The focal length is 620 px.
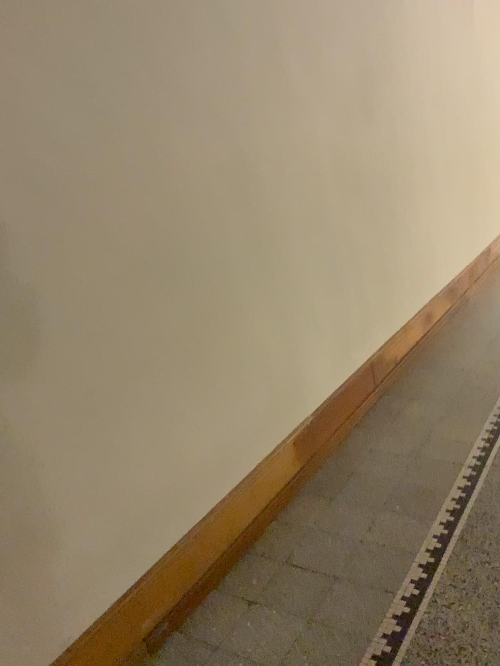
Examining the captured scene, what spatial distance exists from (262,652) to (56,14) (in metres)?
1.81

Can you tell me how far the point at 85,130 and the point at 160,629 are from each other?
1.47 meters

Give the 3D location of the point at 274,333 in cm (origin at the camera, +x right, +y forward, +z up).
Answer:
(10, 247, 0)

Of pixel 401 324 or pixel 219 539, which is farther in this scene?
pixel 401 324

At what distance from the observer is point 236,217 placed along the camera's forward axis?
2216mm

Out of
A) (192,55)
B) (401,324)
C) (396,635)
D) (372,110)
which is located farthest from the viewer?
(401,324)

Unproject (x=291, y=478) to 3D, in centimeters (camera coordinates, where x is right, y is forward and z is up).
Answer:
(17, 256, -60)

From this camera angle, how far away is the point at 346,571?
207 cm

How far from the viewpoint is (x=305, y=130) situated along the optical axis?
2622mm

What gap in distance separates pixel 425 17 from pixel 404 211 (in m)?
1.36

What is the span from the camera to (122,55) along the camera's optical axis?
5.58 feet

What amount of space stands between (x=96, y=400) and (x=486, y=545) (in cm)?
138

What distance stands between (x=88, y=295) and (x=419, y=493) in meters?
1.52

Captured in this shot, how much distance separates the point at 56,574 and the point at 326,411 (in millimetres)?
1518

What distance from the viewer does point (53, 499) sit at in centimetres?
158

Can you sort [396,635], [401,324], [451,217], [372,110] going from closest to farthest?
[396,635], [372,110], [401,324], [451,217]

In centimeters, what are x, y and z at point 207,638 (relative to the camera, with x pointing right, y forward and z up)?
(-13, 188, -91)

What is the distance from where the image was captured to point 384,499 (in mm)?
2421

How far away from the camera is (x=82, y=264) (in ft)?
5.32

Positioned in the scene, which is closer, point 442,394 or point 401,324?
point 442,394

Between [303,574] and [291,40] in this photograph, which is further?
[291,40]

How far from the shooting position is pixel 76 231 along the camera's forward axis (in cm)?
160

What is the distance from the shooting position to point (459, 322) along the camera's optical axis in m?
4.26
